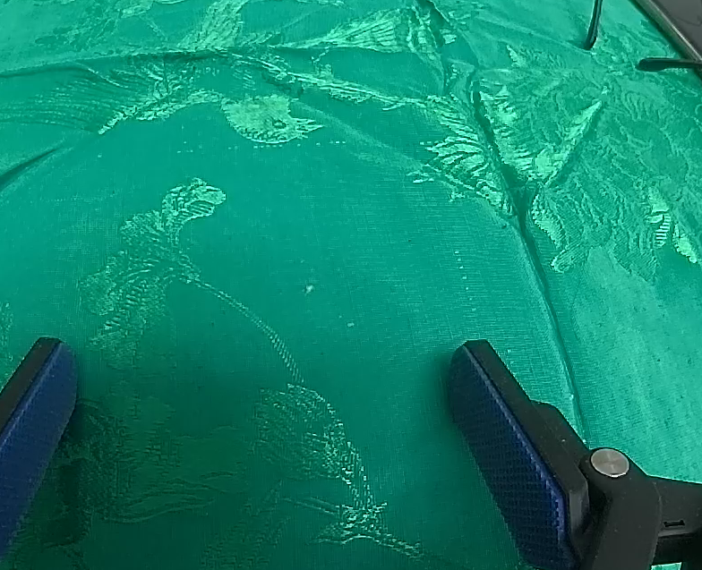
For this image, is the camera closer to the spot at pixel [449, 197] or not, when compared with the spot at pixel [312, 531]? (Y/N)
N
what depth is the spot at pixel [208, 427] at
Use cm.
11.5cm
please estimate depth for the spot at pixel [311, 384]
Use cm.
12.3cm
Which of the spot at pixel [409, 316] and the spot at pixel [386, 158] is at the front, depth-wise?
the spot at pixel [409, 316]
Estimate the distance from the camera to the spot at pixel [115, 123]. Use cm.
15.3cm
How far is the spot at pixel [311, 384] away from the spot at pixel [208, 427] in cm?
2.5cm
How far does the spot at pixel [386, 158] sit from the spot at pixel [115, 123] in cm?
8.3cm
